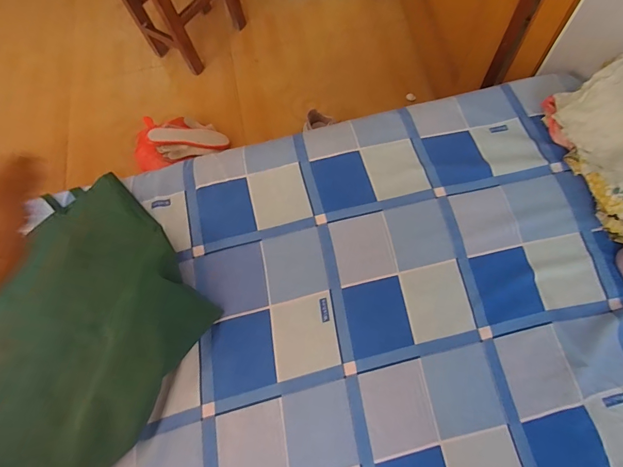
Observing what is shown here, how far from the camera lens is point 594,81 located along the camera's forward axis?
458 mm

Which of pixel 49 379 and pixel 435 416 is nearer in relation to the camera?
pixel 435 416

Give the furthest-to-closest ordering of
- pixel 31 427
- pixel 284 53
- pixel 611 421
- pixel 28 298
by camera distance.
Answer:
pixel 284 53 > pixel 28 298 > pixel 31 427 > pixel 611 421

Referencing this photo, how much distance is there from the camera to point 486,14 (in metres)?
0.782

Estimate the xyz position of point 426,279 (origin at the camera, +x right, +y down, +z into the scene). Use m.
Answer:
(0.171, 0.067, 0.506)

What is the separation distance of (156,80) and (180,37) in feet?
0.817

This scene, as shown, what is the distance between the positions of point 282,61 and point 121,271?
1046mm

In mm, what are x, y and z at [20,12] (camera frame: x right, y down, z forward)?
(-1166, -895, 1562)

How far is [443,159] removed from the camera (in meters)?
0.572

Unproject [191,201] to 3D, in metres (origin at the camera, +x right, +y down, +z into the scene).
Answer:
(-0.195, -0.052, 0.608)

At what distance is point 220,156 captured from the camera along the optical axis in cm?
63.9

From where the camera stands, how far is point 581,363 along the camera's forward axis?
430 millimetres

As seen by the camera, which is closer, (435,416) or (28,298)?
(435,416)

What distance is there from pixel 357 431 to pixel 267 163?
430 millimetres

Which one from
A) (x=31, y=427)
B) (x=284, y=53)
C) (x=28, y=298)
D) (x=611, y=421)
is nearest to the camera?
(x=611, y=421)

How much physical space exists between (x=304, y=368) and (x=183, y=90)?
47.30 inches

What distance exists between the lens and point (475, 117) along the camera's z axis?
1.921 feet

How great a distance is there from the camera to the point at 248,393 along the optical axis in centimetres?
48.9

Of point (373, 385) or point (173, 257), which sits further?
point (173, 257)

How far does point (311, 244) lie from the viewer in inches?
21.84

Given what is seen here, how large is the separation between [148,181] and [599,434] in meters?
0.742

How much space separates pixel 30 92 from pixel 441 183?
161.3 cm

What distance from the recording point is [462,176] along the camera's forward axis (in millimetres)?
557
